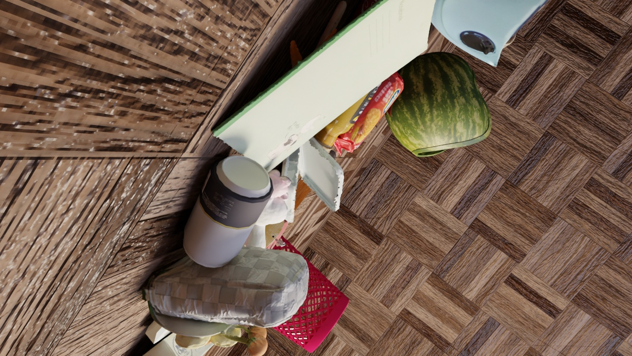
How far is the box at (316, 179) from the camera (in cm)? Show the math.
Endpoints: (287, 157), (338, 208)
True size ≈ 10.8 cm
Size in pixels = sqrt((338 - 287)^2 + (208 - 157)^2) = 72 px
Focal length ≈ 450 px
Distance from the camera = focal length * true size / size in pixels = 450 * 10.8 / 72 = 67.5 cm
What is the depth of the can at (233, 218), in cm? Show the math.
Endpoints: (252, 160), (200, 265)
True size ≈ 12.2 cm
Size in pixels = sqrt((252 - 200)^2 + (265 - 160)^2) = 117 px
Distance from the camera = focal length * true size / size in pixels = 450 * 12.2 / 117 = 46.9 cm
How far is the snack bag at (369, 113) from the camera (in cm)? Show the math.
Endpoints: (401, 76), (338, 154)
True size ≈ 17.2 cm
Size in pixels = sqrt((401 - 338)^2 + (154 - 76)^2) = 100 px
Distance from the camera = focal length * true size / size in pixels = 450 * 17.2 / 100 = 77.4 cm
